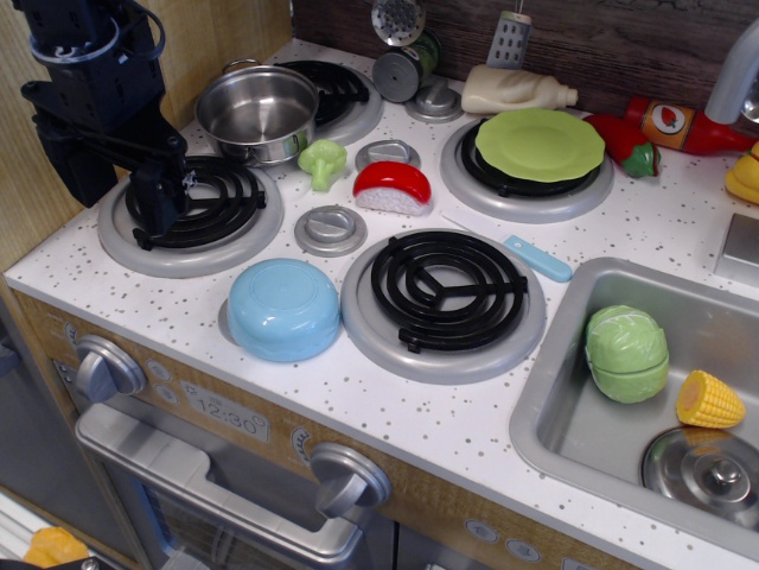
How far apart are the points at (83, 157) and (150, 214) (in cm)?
5.8
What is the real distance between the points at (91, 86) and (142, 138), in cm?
3.4
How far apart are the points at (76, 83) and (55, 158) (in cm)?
6.8
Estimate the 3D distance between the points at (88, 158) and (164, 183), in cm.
6.5
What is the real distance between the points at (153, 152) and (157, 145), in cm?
0.4
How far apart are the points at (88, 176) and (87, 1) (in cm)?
12.4
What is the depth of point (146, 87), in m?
0.363
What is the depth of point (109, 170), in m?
0.421
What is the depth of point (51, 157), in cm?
38.8
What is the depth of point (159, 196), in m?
0.368
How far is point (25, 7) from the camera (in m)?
0.305
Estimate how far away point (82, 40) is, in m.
0.317
